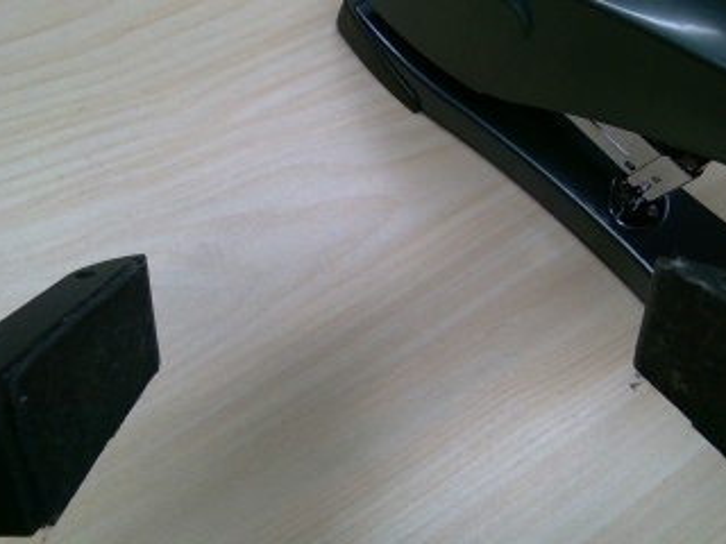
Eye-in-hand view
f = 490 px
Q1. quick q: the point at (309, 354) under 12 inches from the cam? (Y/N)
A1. Y

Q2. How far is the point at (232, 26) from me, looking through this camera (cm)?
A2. 19.4

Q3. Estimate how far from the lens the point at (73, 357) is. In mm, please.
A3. 69

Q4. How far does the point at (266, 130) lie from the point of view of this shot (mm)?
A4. 183

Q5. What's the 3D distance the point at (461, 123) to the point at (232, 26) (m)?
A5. 0.099

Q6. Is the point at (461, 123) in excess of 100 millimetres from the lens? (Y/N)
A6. Y

